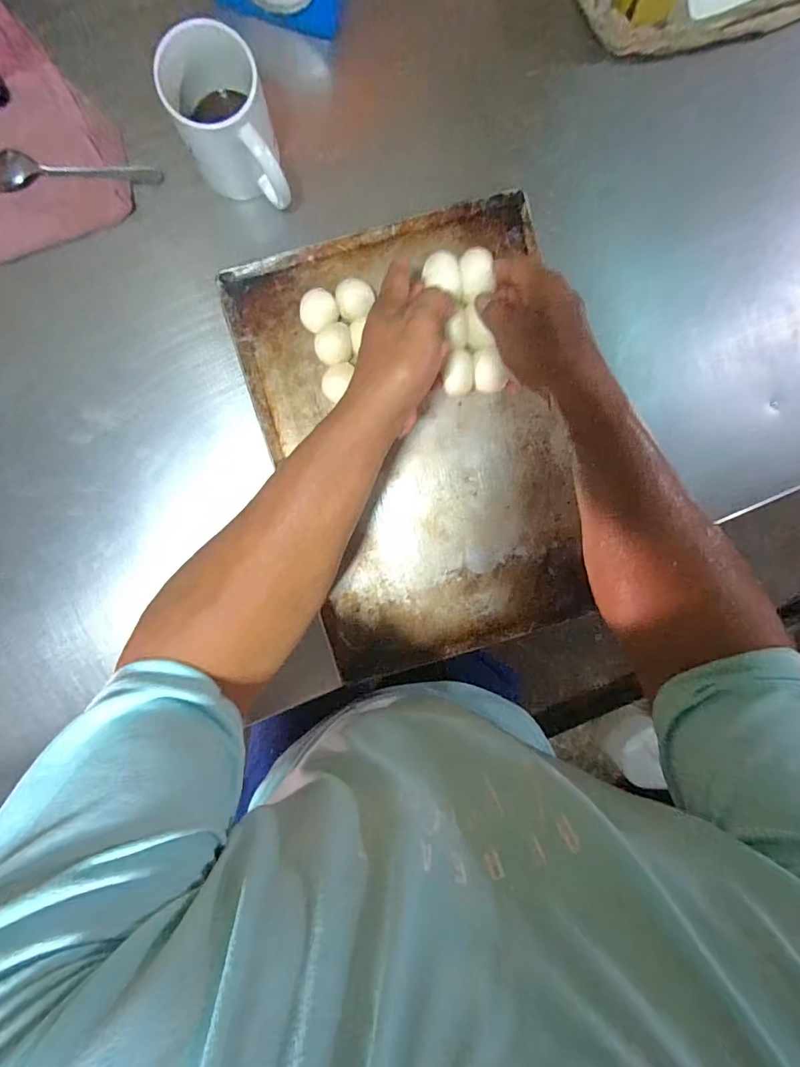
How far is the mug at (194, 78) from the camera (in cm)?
42.7
